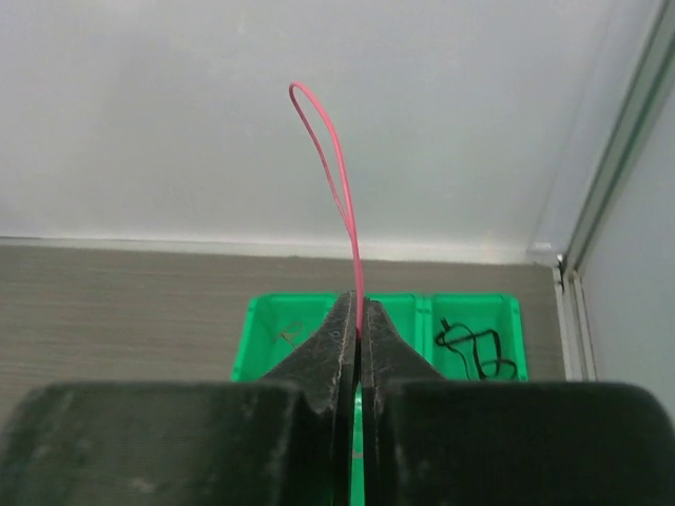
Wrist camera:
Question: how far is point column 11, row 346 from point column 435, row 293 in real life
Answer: 69.4 cm

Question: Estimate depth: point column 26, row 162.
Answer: 75.9 cm

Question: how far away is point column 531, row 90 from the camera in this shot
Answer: 50.0 cm

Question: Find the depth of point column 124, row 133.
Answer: 66.8 cm

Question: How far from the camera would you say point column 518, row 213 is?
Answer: 65.9 cm

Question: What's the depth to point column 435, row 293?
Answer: 64.8 cm

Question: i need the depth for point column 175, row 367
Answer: 70.3 cm

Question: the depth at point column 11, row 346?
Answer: 77.9 cm

